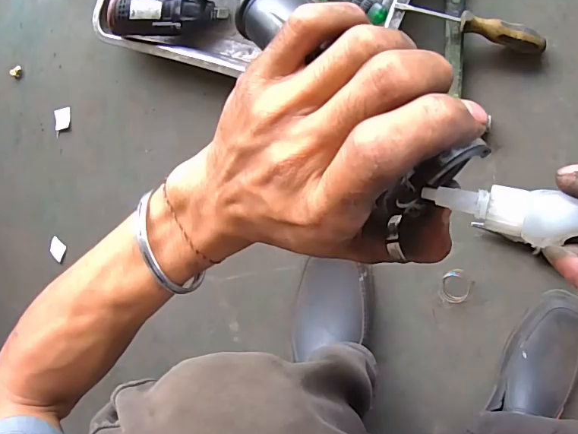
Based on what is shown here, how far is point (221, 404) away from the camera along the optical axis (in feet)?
0.521

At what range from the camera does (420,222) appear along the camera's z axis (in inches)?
6.94

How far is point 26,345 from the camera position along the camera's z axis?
263 millimetres

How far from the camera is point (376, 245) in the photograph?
0.195m

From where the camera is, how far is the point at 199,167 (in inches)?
8.87

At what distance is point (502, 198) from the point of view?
153mm

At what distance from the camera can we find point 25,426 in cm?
24.0

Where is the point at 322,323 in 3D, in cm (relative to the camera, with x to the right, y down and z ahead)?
(3.6, 11.8, 51.0)

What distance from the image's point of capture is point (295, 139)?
15.8 cm

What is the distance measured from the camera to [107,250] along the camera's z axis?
0.248m

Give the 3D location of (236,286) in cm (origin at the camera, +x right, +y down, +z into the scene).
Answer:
(-6.9, 8.9, 60.5)

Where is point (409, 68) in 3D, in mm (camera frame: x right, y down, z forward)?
(35, -46, 134)
